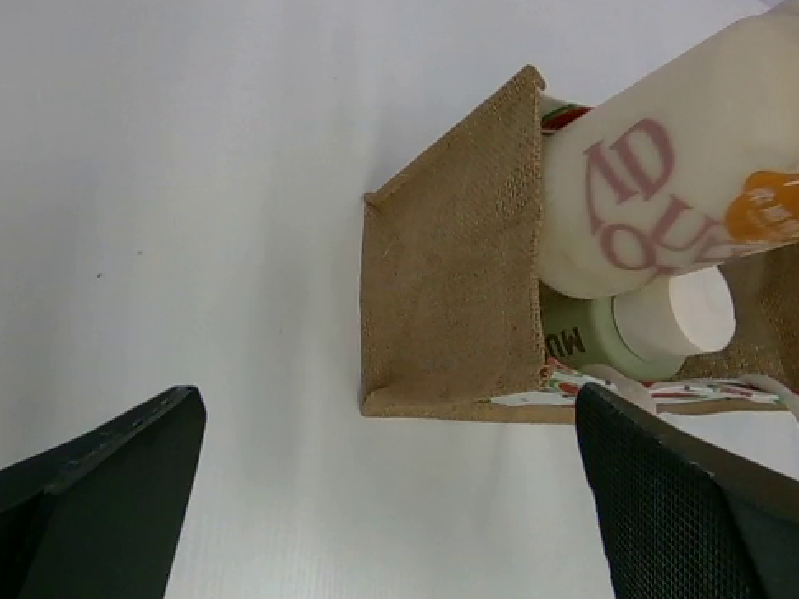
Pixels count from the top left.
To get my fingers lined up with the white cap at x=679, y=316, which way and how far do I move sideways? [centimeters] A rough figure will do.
right by 13 cm
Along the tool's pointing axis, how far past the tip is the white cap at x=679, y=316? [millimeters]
103 mm
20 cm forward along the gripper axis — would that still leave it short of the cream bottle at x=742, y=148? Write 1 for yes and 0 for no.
0
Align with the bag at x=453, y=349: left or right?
right
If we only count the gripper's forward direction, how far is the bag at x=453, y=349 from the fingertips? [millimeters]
106 mm
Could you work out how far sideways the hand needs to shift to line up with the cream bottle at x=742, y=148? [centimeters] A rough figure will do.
right by 11 cm
